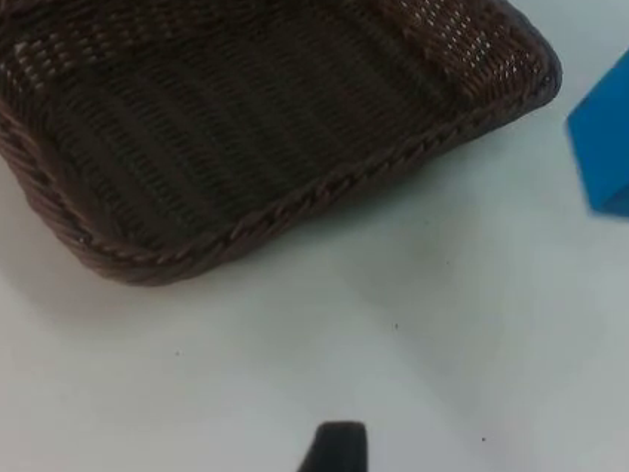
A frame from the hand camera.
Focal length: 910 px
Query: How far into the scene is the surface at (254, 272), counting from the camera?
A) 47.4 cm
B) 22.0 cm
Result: A
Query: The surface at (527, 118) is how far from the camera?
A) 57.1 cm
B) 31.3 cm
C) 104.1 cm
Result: A
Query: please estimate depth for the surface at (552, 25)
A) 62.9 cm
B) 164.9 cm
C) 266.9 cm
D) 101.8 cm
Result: A
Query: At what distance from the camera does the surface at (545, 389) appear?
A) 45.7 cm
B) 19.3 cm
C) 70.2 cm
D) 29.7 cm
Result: A
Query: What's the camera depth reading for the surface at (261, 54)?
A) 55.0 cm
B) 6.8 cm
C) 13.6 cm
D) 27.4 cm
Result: A
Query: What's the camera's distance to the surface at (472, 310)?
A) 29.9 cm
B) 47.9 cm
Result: B
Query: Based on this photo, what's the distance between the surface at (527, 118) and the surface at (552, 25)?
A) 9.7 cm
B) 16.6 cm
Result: A
